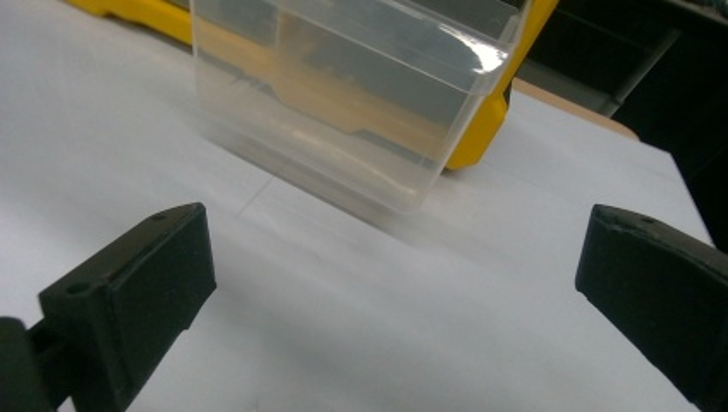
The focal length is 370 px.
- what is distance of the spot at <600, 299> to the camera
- 83 mm.
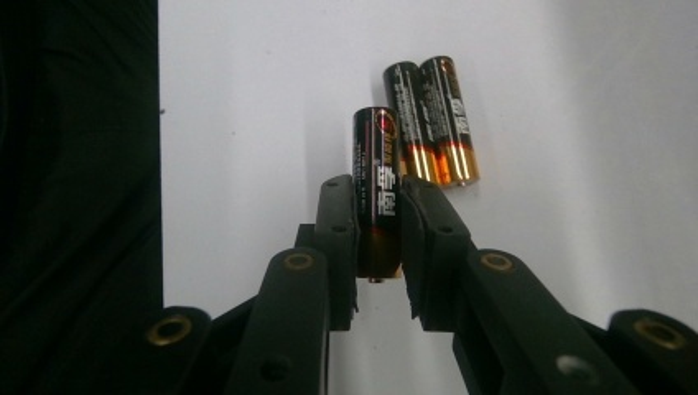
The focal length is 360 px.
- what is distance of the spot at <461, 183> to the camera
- 130 mm.
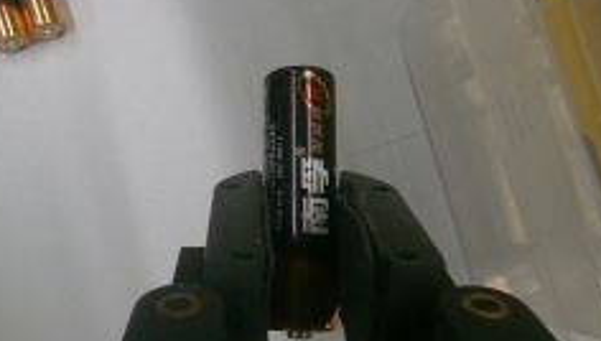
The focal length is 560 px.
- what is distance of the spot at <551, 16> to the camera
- 233 mm.
